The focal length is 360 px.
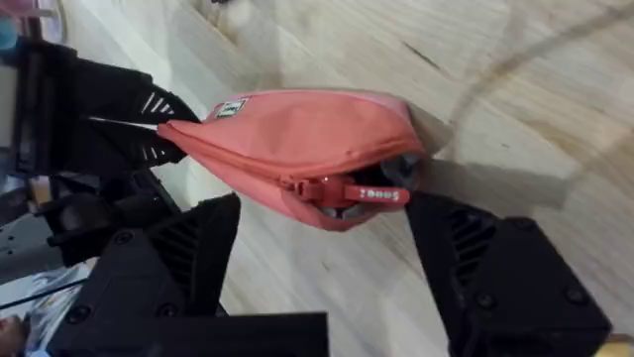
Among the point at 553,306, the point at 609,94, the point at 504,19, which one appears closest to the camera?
the point at 553,306

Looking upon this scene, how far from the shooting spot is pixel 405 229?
273mm

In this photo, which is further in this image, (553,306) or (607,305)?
(607,305)

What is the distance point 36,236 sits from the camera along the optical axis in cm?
42.8

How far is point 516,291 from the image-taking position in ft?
0.36

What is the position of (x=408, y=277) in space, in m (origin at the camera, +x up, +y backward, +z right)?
(-0.081, -0.283, 0.068)

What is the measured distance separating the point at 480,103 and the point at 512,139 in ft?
0.09

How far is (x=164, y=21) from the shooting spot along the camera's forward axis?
0.43 metres

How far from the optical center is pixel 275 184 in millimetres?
228

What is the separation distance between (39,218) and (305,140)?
0.41 m

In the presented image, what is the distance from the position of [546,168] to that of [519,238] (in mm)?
92

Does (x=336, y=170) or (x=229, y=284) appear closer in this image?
(x=336, y=170)

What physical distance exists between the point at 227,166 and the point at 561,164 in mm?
207

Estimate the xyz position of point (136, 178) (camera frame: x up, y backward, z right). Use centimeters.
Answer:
(-0.9, -59.2, -30.3)

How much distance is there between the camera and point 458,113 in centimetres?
22.2

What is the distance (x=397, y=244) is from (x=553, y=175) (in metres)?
0.12

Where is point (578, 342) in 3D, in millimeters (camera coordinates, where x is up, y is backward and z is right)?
(-46, -98, 69)

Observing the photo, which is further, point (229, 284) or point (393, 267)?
point (229, 284)

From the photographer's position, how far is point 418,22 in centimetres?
22.4

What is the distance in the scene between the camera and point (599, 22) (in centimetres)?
16.7

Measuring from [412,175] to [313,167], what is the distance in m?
0.07

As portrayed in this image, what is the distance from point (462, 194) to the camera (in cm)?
23.5

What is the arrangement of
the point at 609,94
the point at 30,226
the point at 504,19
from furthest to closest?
the point at 30,226
the point at 504,19
the point at 609,94
